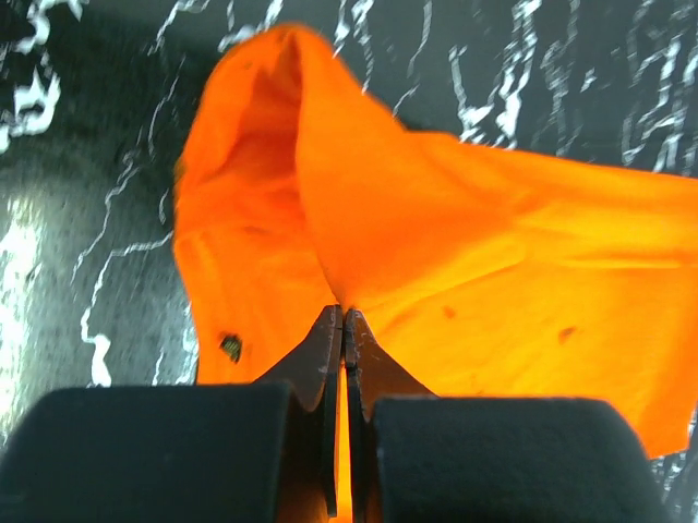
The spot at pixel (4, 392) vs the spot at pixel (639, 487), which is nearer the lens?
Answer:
The spot at pixel (639, 487)
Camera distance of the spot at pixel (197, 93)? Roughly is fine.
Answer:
22 cm
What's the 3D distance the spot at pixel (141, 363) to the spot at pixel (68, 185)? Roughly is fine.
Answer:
10 cm
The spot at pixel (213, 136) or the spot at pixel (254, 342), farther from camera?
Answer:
The spot at pixel (254, 342)
